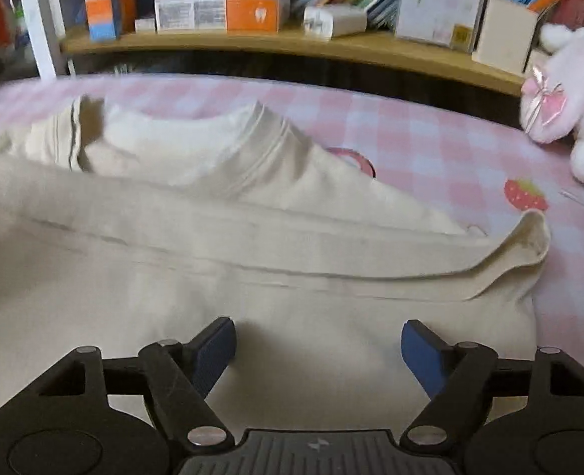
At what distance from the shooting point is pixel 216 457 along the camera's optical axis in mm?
51

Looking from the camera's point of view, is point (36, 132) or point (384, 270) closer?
point (384, 270)

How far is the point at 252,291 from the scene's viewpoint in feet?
0.57

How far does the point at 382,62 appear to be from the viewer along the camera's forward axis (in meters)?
0.33

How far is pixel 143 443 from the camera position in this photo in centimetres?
5.3

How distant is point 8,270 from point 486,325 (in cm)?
26.2

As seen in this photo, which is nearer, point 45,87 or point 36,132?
point 36,132

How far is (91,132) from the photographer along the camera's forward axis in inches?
10.70

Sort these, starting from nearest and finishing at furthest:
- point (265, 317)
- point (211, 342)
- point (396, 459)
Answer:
point (396, 459) → point (211, 342) → point (265, 317)

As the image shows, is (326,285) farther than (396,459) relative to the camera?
Yes

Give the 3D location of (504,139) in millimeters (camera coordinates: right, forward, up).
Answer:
(190, 290, 89)

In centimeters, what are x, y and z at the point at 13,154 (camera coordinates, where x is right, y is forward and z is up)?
(-27.1, 28.3, 7.9)

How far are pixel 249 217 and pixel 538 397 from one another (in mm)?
156

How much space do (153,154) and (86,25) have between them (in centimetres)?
36.8

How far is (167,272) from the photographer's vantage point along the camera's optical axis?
0.599 feet

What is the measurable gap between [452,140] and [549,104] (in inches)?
3.77

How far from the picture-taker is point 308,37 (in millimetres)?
338

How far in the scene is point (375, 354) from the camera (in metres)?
0.15

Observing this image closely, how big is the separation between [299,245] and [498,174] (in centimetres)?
17.9

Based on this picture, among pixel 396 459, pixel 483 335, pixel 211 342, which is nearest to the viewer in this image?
pixel 396 459

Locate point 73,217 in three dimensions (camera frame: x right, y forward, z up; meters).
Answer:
(-0.134, 0.201, 0.012)

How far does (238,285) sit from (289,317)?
0.097 ft

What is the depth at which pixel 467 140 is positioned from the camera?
0.28m
